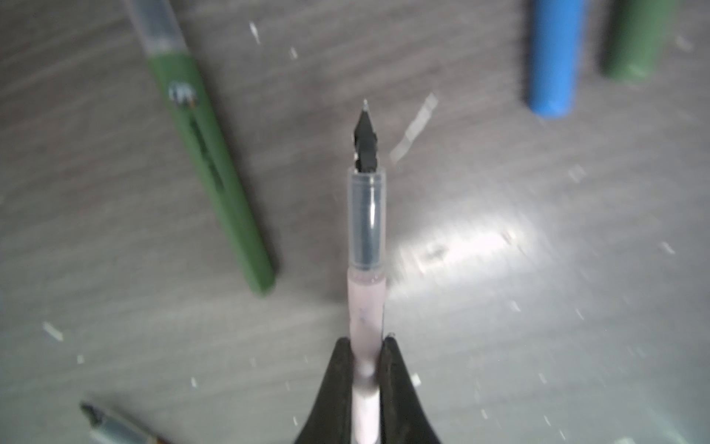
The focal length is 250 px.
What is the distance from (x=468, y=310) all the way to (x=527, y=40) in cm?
9.7

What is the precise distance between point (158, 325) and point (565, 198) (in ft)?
0.600

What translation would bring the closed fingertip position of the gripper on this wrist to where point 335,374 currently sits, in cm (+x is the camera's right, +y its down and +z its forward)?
(-0.8, -0.5, -1.9)

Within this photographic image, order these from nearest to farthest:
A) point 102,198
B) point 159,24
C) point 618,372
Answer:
point 159,24 < point 102,198 < point 618,372

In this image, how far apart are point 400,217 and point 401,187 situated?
0.011 m

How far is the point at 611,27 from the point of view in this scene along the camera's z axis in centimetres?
7.3

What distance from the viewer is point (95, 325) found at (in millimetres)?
116

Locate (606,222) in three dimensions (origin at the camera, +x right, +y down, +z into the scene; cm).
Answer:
(9.5, 0.4, 9.6)

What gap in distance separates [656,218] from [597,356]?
0.069 meters

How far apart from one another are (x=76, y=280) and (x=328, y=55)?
0.139 meters

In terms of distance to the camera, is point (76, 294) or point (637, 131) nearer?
point (637, 131)

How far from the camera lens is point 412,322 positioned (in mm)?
115

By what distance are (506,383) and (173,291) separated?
167 millimetres

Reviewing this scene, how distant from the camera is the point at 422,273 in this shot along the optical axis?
0.105m

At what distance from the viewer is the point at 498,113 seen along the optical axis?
83mm

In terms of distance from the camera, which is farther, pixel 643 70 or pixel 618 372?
pixel 618 372

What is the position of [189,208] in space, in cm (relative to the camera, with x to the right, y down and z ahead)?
(-6.7, -0.2, 9.5)

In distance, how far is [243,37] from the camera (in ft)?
0.246

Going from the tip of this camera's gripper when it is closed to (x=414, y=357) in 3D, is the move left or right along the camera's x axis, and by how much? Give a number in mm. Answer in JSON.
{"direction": "right", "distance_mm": 26}

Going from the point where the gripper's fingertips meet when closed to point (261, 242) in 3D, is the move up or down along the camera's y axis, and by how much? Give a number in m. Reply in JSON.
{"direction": "up", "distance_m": 0.040}

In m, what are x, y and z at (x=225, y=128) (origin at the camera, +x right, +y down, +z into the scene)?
(-0.047, -0.027, 0.084)

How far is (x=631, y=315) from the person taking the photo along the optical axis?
113 mm

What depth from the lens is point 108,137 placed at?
3.38 inches

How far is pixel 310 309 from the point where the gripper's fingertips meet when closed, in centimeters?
3.1

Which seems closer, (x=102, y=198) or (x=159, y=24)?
(x=159, y=24)

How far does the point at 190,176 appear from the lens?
90 mm

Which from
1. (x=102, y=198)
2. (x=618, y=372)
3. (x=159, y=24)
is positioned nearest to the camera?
(x=159, y=24)
